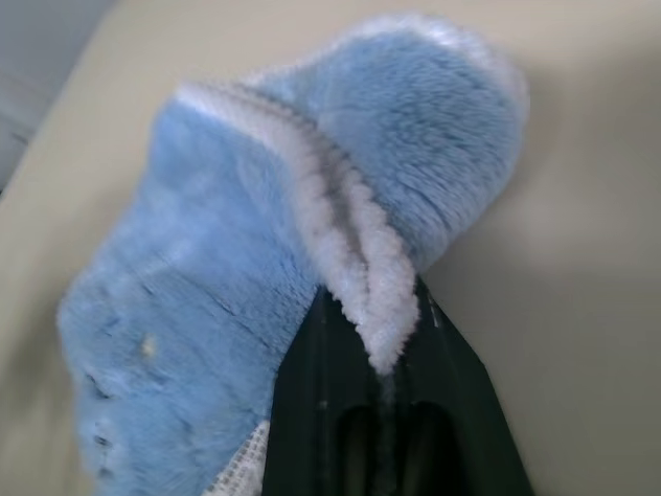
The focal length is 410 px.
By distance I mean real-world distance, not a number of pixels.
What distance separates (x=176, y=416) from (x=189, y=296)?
30mm

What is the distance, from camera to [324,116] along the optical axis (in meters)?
0.100

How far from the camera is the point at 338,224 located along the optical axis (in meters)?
0.076

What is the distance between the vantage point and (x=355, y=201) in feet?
0.264

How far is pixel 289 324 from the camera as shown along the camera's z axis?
86 mm

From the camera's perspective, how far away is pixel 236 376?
9.1 centimetres

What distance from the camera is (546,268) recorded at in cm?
8.8

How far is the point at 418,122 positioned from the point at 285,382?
5.7cm

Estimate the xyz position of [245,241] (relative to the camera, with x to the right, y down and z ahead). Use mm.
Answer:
(-21, -2, 103)

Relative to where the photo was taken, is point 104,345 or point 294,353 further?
point 104,345

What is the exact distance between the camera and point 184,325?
0.103 metres

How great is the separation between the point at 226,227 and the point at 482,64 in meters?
0.071

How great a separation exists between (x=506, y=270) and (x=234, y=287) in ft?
0.205

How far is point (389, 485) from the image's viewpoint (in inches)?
2.48

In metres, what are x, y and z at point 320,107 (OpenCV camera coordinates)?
(-0.002, -0.035, 0.101)

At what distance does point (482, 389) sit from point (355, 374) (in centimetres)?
2.0

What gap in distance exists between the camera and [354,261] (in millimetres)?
71

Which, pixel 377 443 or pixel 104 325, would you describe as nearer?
pixel 377 443

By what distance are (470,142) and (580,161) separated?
0.088 ft

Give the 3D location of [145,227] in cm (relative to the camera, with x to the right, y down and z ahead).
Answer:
(-6.0, -0.7, 13.3)
